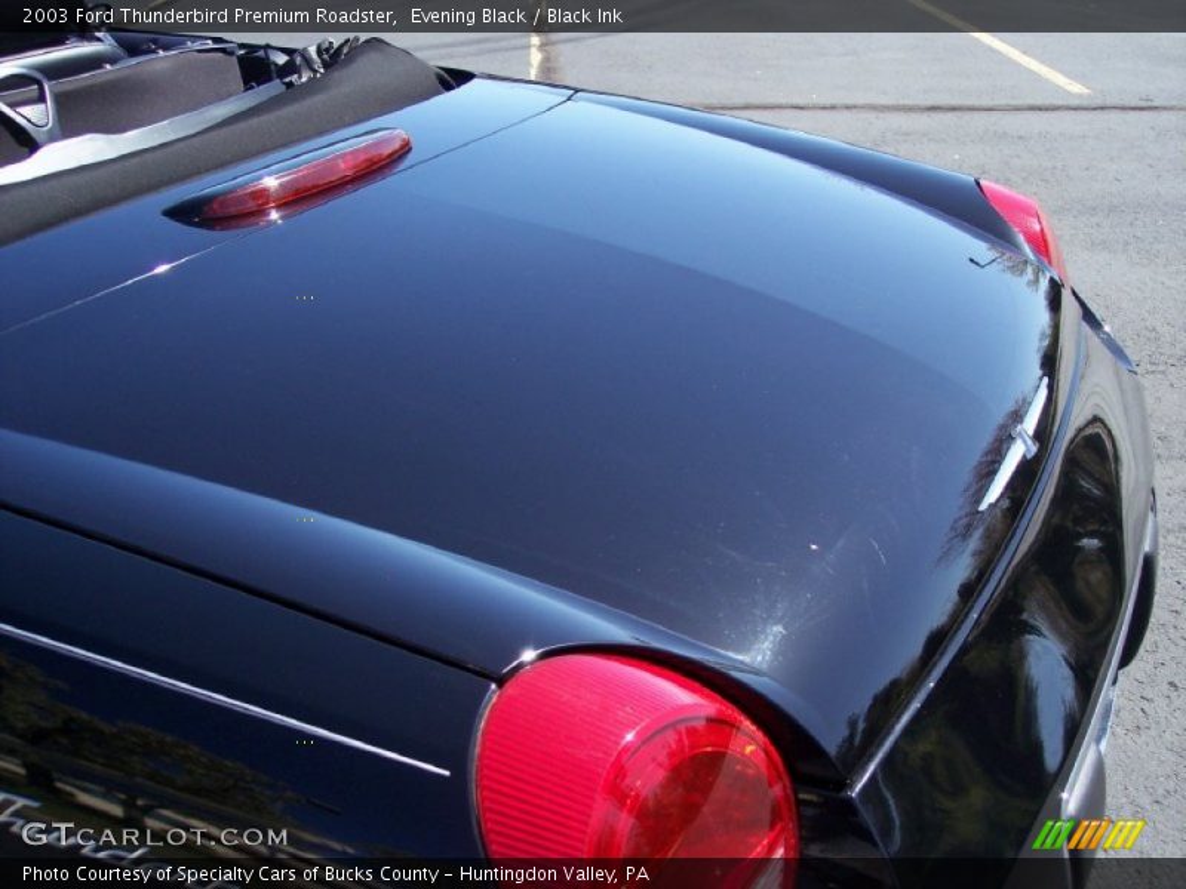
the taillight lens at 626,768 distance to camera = 1.387 meters
